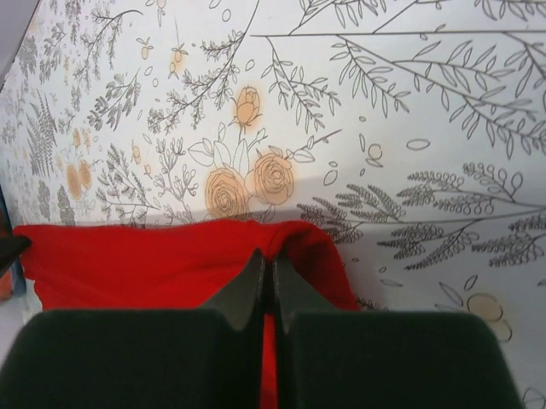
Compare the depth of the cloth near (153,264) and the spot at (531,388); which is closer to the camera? the spot at (531,388)
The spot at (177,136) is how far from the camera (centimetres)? 21.8 cm
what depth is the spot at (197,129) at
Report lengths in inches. 8.0 in
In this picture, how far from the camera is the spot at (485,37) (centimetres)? 10.0 cm
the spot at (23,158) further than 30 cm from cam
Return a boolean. true
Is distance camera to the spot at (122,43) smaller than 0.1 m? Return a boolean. false
